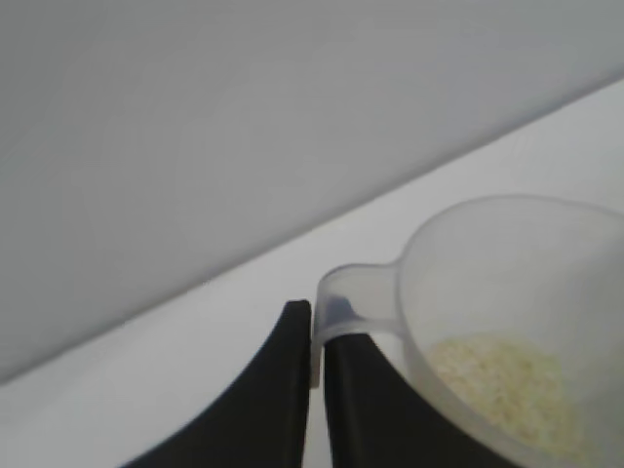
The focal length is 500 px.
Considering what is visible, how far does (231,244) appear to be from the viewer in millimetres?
404

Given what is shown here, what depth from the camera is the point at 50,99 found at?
30.1cm

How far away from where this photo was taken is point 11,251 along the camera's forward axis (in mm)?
344

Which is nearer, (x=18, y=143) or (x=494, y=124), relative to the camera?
(x=18, y=143)

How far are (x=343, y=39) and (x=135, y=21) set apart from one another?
0.442ft

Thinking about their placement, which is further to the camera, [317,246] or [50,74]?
[317,246]

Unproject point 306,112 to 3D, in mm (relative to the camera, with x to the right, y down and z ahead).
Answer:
(-9, -79, 370)

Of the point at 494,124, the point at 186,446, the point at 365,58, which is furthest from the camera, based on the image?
the point at 494,124

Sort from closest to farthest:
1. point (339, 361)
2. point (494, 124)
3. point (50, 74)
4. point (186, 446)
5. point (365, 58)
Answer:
point (186, 446)
point (339, 361)
point (50, 74)
point (365, 58)
point (494, 124)

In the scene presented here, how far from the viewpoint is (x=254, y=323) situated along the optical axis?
1.119 feet

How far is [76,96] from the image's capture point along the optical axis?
0.30 m

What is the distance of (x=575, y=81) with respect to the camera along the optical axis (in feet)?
1.52

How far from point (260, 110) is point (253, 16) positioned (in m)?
0.06

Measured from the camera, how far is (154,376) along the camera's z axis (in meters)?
0.33

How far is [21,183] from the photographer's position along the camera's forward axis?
1.060 ft

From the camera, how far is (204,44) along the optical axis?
315 millimetres

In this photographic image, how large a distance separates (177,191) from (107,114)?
0.235 ft

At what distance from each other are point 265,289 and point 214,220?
0.07m

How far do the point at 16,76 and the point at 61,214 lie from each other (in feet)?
0.31

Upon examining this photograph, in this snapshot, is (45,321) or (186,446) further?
(45,321)

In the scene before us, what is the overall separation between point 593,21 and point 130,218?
1.372ft

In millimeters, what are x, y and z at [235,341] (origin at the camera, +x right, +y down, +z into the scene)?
(-55, 80, 333)

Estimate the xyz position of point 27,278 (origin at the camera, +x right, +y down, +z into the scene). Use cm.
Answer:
(-20.5, 4.1, 35.7)
